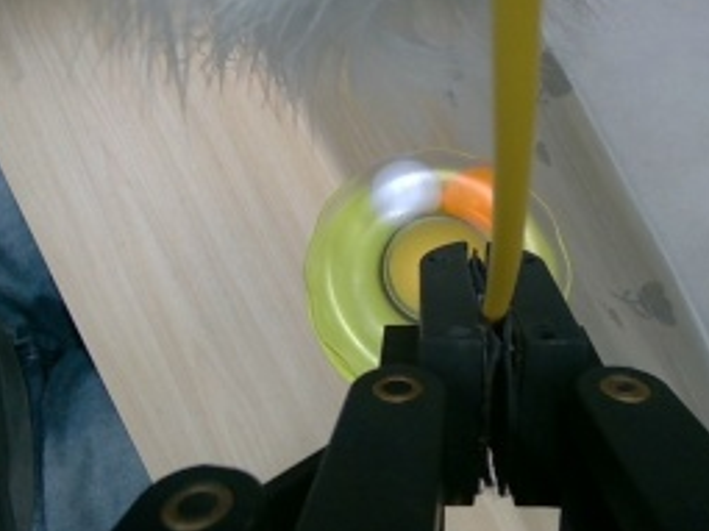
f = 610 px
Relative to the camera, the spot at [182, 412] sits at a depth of 0.413 m.
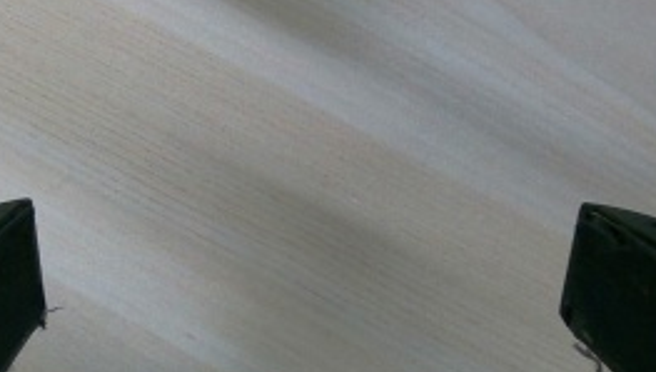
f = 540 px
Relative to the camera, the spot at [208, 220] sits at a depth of 0.155 m.
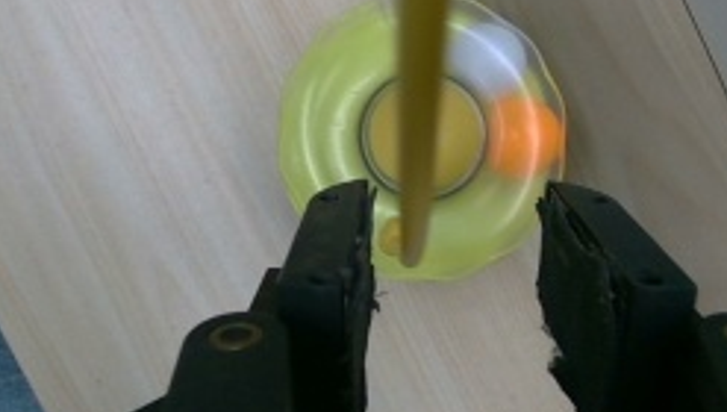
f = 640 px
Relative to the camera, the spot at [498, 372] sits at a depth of 0.240 m.
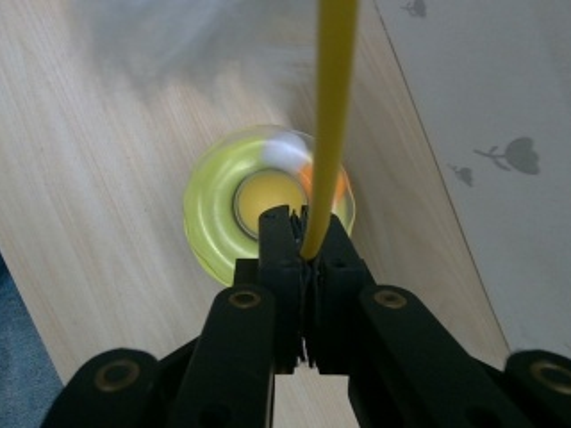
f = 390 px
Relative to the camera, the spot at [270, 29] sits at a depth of 0.249 m.
